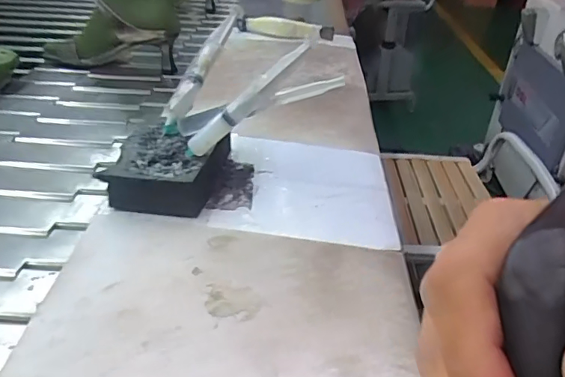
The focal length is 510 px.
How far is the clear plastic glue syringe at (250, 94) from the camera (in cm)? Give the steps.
Opposite edges: (190, 154), (315, 39)
Actual size ≈ 13.2 cm
Size in the image = sqrt((315 - 190)^2 + (154 - 39)^2) = 170 px
Distance from the camera = focal length * actual size / size in the image = 510 * 13.2 / 170 = 39.6 cm
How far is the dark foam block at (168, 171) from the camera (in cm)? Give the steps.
Opposite edges: (95, 171), (223, 170)
Actual size ≈ 11.5 cm
Size in the image = sqrt((223 - 95)^2 + (171 - 170)^2) = 128 px
Distance from the camera = focal length * actual size / size in the image = 510 * 11.5 / 128 = 45.8 cm
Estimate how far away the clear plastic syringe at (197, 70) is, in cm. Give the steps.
Opposite edges: (239, 6), (168, 133)
Actual size ≈ 13.9 cm
Size in the image = sqrt((239 - 168)^2 + (133 - 6)^2) = 145 px
Distance from the camera = focal length * actual size / size in the image = 510 * 13.9 / 145 = 48.9 cm
